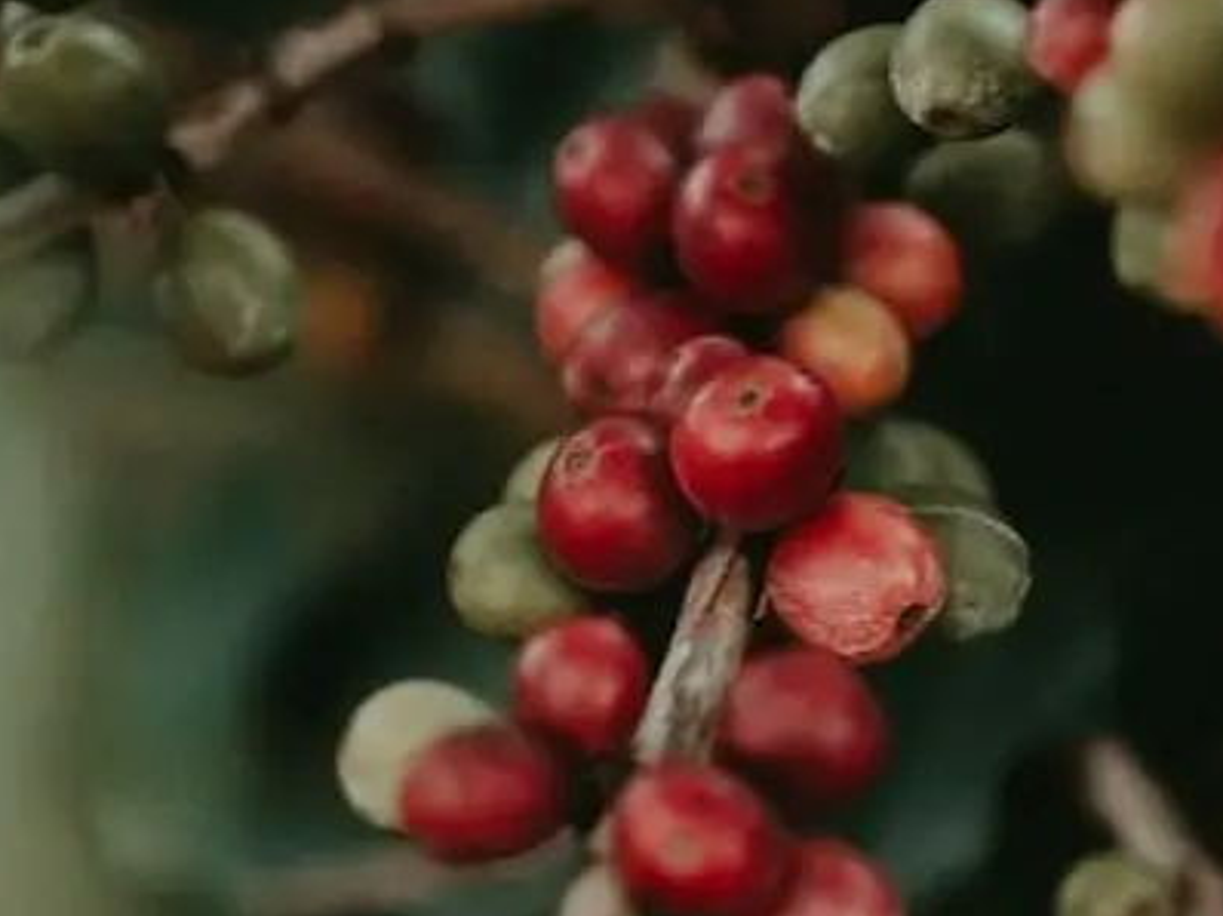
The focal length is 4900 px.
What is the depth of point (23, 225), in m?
0.45
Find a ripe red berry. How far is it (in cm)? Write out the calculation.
Position in the image: (696, 843)
Edges: (619, 803), (785, 889)
Size in pixels = √((785 − 619)² + (889 − 803)²) = 187 px
Physical size ≈ 1.5 cm
Depth = focal length × physical size ÷ size in pixels = 4900 × 1.5 ÷ 187 = 39.3 cm
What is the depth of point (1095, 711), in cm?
49.2
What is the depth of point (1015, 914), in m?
0.51
